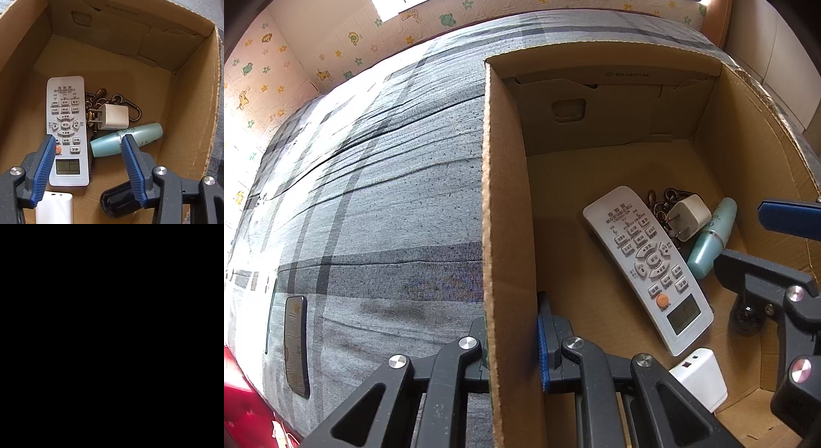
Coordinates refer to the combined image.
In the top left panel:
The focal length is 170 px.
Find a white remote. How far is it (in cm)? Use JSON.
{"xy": [66, 124], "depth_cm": 19.0}
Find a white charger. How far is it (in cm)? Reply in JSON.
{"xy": [54, 211], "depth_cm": 15.0}
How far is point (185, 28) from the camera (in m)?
0.156
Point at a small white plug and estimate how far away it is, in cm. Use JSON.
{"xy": [115, 117], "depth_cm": 18.4}
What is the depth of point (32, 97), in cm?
22.6
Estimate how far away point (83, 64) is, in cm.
24.4
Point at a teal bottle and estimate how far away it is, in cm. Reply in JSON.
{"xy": [144, 135], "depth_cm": 18.3}
